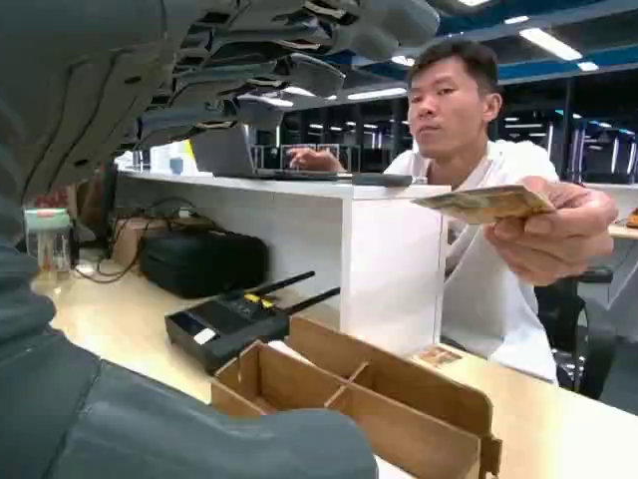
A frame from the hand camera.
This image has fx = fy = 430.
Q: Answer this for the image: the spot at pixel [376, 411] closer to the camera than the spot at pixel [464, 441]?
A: no
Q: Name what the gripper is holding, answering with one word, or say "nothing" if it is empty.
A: Nothing
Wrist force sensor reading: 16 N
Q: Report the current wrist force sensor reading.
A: 16 N
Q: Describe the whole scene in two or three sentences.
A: A dark robotic hand fills the left side of the view, over a light wooden desk with a divided brown box and a black device with antennas. Behind the desk, a man in a white shirt holds out a card with one hand while his other hand is near a laptop on a white raised shelf. The background is a large indoor space with bright strip lights on the ceiling.
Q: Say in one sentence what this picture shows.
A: A man in a white shirt holds out a card toward the camera across a desk, with a dark robotic hand in the foreground.
